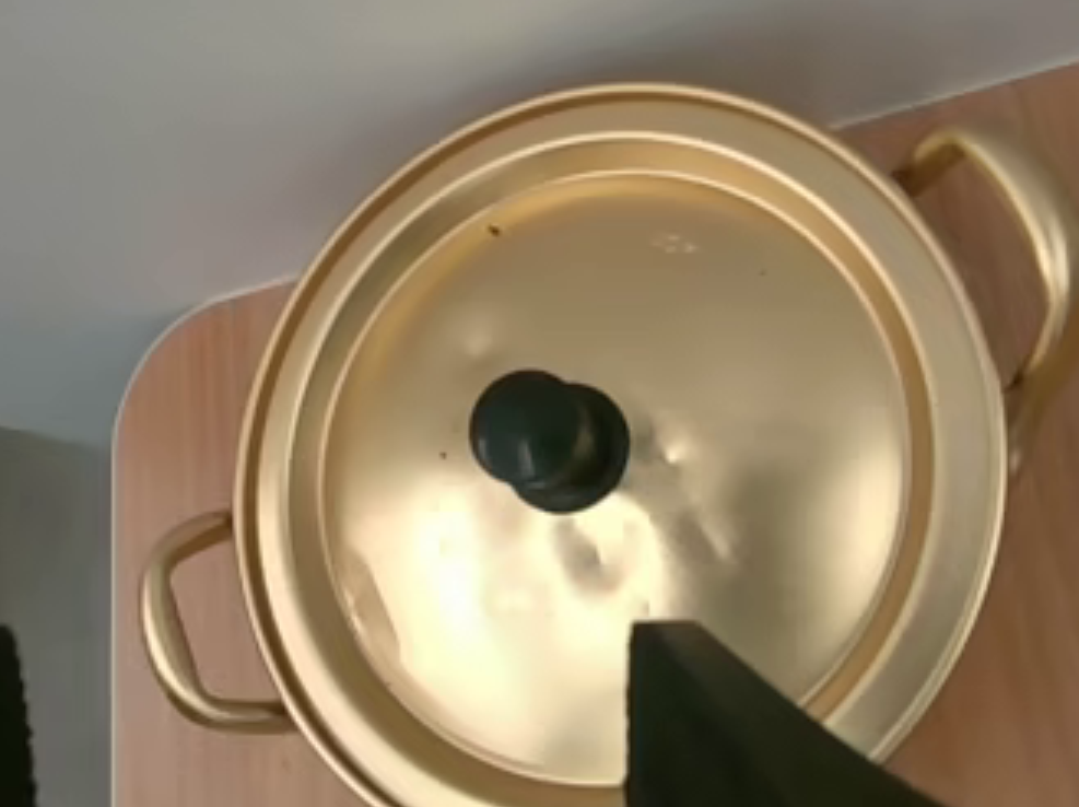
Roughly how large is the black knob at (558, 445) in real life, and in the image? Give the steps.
Real span ≈ 3.5 cm
Opposite edges: (469, 416), (625, 468)
Span in pixels = √((625 − 469)² + (468 − 416)²) = 164 px
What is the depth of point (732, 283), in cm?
26.8
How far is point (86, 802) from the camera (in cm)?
129.4
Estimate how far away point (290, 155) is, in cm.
33.5
